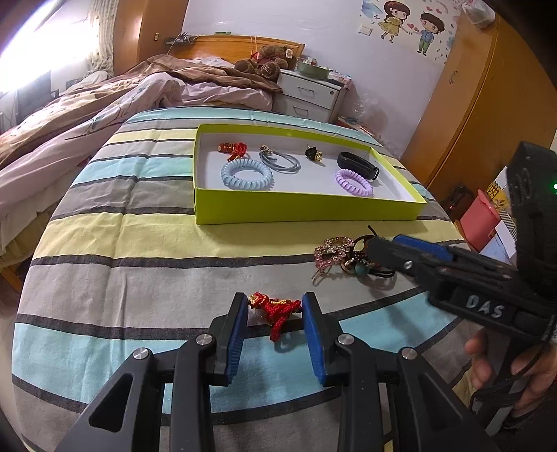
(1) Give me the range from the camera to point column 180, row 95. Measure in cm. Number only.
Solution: 65.5
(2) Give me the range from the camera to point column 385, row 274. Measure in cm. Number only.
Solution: 16.1
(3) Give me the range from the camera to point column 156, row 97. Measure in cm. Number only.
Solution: 51.8
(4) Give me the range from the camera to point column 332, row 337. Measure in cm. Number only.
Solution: 8.0
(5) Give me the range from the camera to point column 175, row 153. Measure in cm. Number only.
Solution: 22.6
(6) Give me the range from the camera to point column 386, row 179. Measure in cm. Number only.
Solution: 29.7
